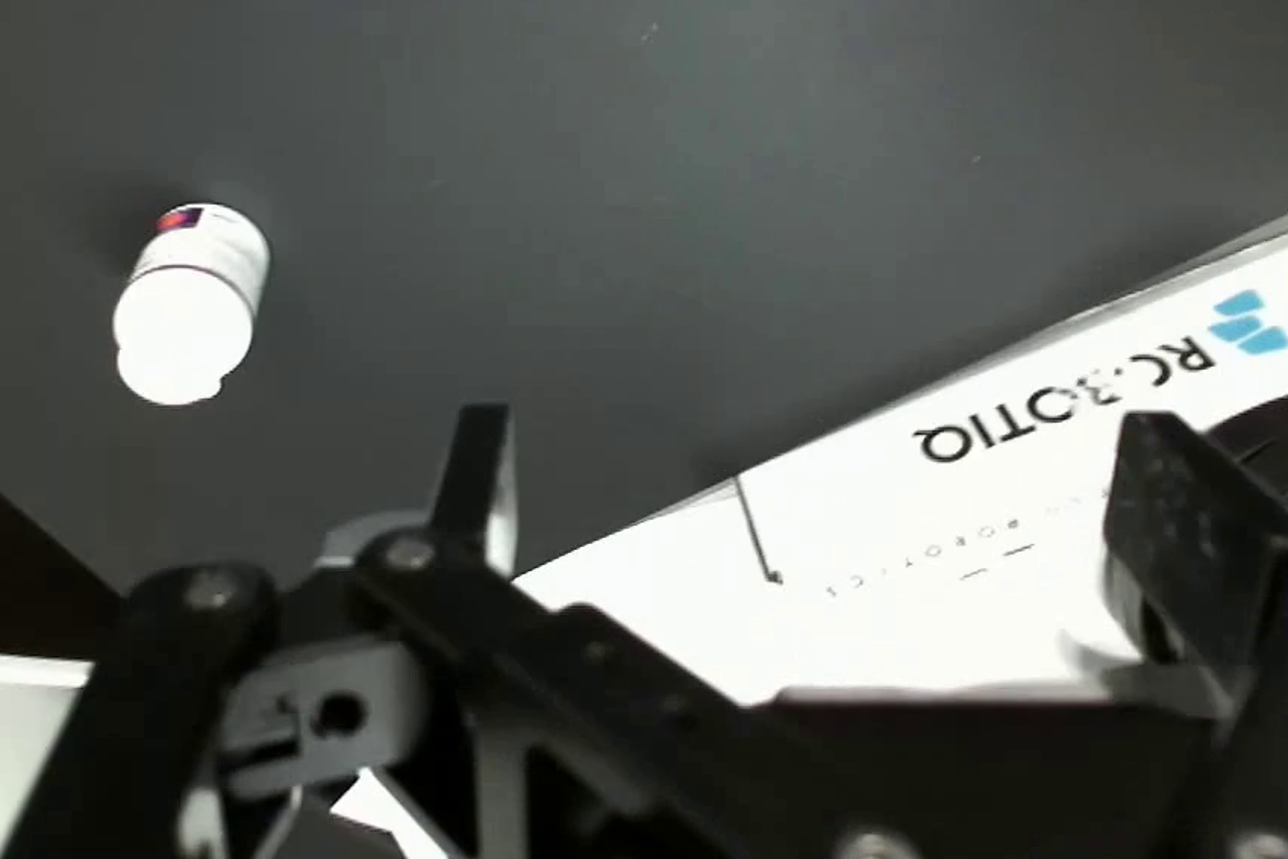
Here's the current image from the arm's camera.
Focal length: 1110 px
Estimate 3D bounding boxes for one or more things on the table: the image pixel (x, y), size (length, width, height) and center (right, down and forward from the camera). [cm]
- white bottle: [184, 317]; [5.6, 4.7, 10.0]; [-20.1, -6.4, 49.3] cm

